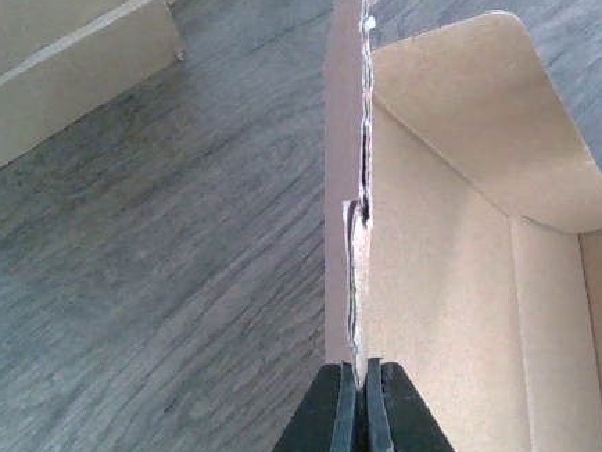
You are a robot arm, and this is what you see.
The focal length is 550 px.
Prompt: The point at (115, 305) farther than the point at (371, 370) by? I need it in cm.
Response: Around 22.7 cm.

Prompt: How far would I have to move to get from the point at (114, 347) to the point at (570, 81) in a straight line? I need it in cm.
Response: Around 33.9 cm.

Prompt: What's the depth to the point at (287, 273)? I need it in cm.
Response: Around 32.1 cm.

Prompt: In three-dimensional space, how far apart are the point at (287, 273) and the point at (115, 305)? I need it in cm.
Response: Around 9.6 cm.

